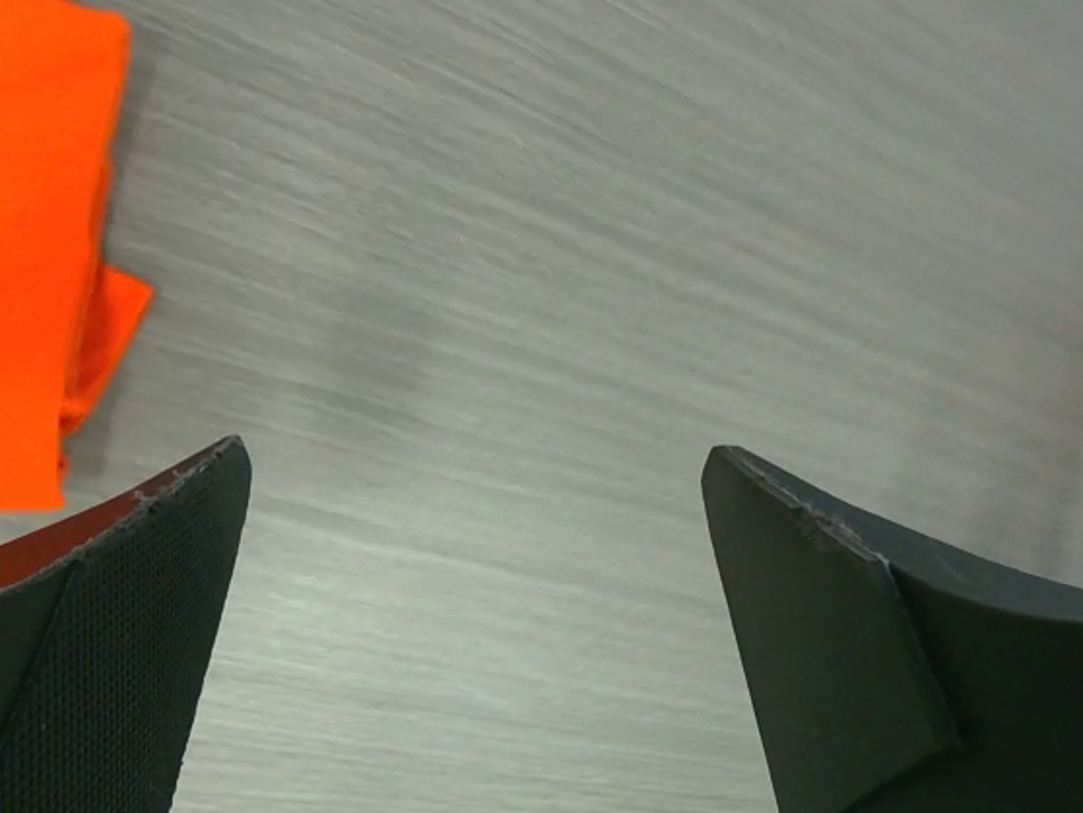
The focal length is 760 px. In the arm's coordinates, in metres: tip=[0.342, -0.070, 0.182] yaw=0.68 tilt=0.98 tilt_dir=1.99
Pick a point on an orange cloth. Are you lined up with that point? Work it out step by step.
Orange cloth: pixel (4, 319)
Going straight down, the gripper lands at: (333, 437)
Offset right in the picture ≈ -0.109 m
Offset up in the picture ≈ 0.040 m
Picture right, in the arm's axes = (cos(yaw), sin(yaw)) = (cos(0.68), sin(0.68)) = (0.778, 0.629)
Picture up, in the arm's axes = (-sin(yaw), cos(yaw)) = (-0.629, 0.778)
Move = offset right × picture right + offset up × picture up = -0.109 × (0.778, 0.629) + 0.040 × (-0.629, 0.778) = (-0.110, -0.037) m
New position = tip + move = (0.342, -0.070) + (-0.110, -0.037) = (0.232, -0.107) m
Distance to move = √((-0.110)² + (-0.037)²) = 0.116 m
Lined up (within 0.02 m)? 0.116 ≥ 0.02, so no
